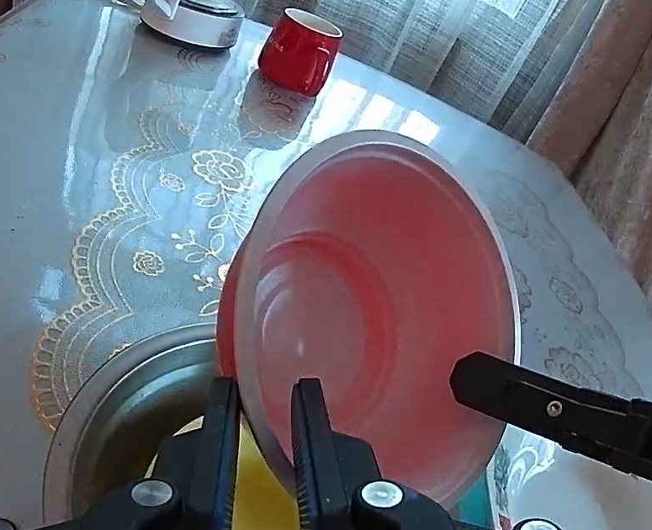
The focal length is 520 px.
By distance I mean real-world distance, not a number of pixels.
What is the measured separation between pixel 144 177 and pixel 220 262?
9.7cm

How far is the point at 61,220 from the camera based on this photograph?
30.1cm

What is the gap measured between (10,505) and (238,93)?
48.1 cm

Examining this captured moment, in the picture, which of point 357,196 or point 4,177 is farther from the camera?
point 4,177

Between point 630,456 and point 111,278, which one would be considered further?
point 111,278

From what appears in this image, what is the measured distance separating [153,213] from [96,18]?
37.6 centimetres

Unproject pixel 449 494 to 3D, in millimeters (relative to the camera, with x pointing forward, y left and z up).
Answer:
(154, -42, -74)

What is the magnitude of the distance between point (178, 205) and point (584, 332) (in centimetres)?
45.1

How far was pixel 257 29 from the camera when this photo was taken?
75.5 centimetres

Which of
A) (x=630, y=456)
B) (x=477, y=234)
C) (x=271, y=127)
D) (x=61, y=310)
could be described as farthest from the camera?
(x=271, y=127)

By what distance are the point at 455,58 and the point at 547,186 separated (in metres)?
0.457

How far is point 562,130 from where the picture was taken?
1.084 metres

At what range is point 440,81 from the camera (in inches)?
46.18

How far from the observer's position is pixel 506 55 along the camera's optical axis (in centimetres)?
112.6

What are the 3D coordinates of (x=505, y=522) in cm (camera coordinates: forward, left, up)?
(23.4, -9.7, -13.3)

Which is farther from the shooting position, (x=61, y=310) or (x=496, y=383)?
(x=61, y=310)

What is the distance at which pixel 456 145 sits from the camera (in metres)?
0.763

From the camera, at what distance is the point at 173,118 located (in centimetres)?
45.2

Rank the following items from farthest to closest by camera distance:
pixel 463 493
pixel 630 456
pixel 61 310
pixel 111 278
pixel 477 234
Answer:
pixel 111 278
pixel 61 310
pixel 477 234
pixel 463 493
pixel 630 456

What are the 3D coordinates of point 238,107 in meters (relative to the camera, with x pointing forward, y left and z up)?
(0.524, 0.090, 0.167)

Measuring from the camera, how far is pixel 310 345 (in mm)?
179

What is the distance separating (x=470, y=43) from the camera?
1114mm

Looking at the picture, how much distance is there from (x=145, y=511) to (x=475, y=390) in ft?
0.399
